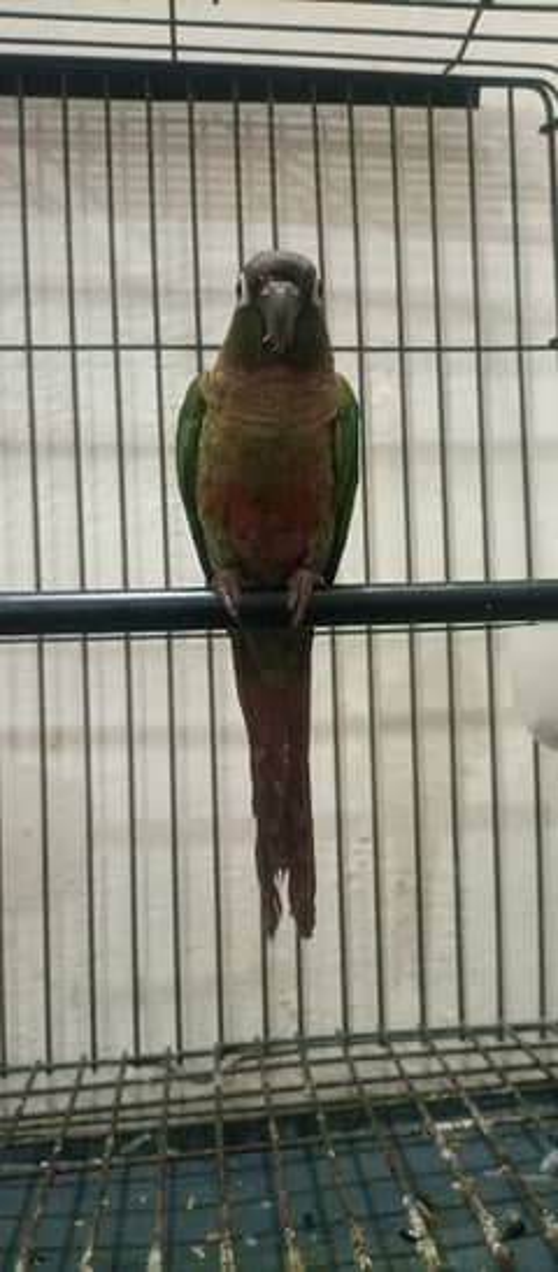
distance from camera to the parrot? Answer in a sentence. The camera sees the parrot at a depth of 45.1 cm.
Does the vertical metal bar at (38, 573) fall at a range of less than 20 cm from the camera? Nope
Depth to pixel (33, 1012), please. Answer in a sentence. The distance between the lens and pixel (33, 1012) is 54.3 cm.
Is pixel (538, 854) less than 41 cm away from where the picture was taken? Nope
